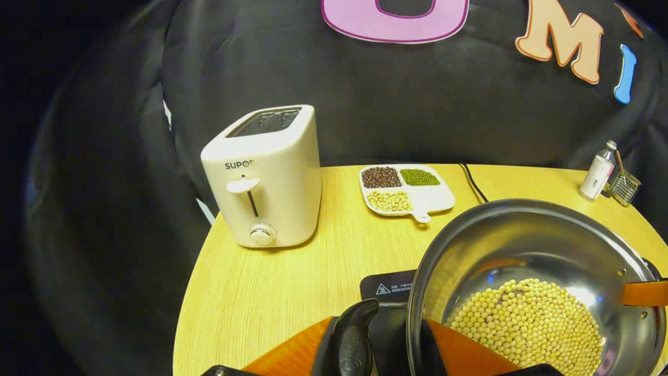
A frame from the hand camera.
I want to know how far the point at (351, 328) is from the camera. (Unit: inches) Looks like 4.1 inches.
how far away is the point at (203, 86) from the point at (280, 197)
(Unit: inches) 14.0 inches
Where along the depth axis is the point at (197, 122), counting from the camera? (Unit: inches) I'd say 17.6 inches.
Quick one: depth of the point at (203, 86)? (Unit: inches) Looks like 15.7 inches.
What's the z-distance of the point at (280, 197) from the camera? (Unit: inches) The depth is 10.5 inches.
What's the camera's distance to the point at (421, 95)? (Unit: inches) Its depth is about 16.4 inches.
